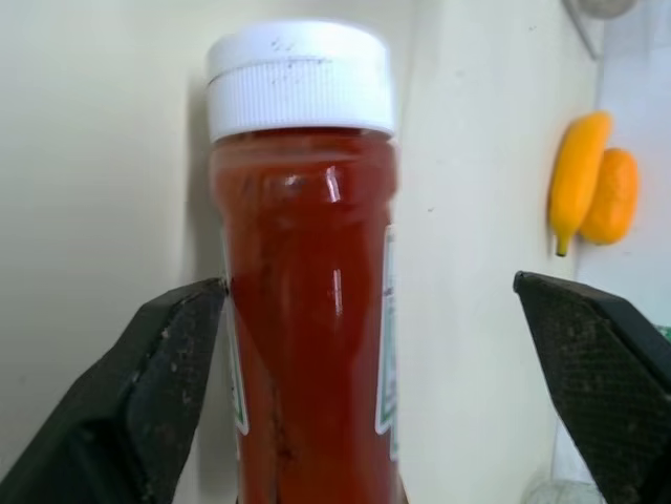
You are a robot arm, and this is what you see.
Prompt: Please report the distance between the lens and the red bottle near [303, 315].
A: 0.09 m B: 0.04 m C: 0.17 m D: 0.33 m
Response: A

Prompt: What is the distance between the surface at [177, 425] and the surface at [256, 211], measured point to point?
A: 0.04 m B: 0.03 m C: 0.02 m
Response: A

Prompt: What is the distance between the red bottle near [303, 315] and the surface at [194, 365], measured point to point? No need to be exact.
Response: 0.02 m

